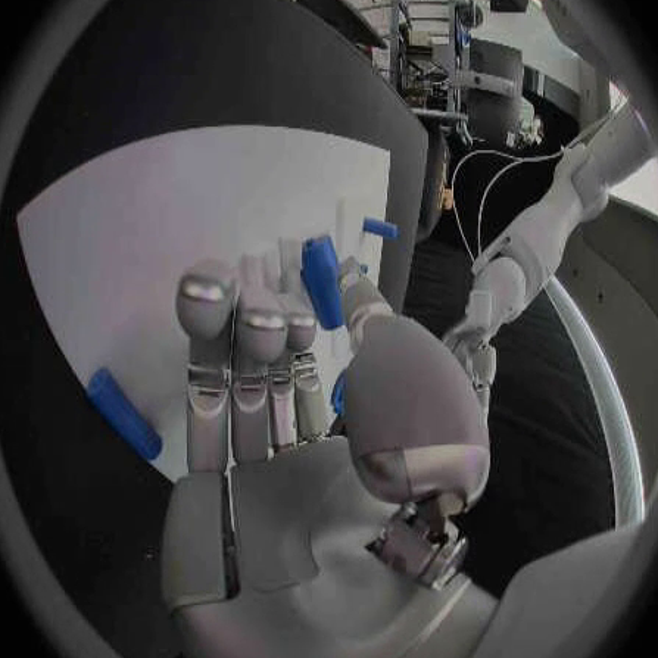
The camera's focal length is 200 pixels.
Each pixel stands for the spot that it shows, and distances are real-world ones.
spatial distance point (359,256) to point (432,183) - 134.7 centimeters
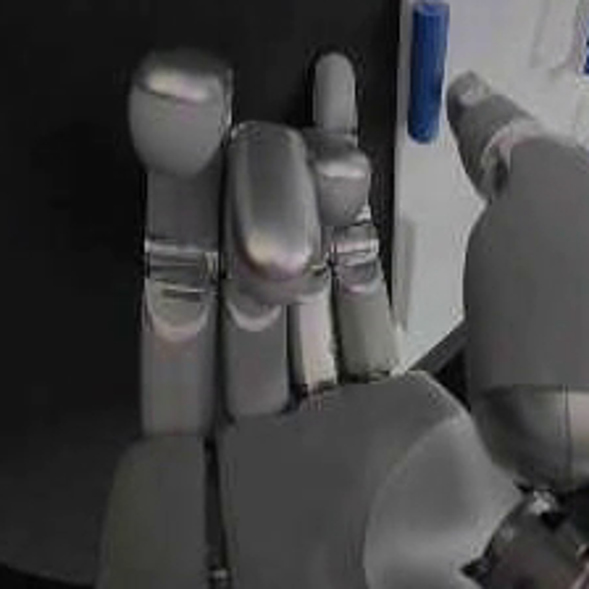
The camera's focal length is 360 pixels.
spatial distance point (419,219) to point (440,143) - 4.4 centimeters
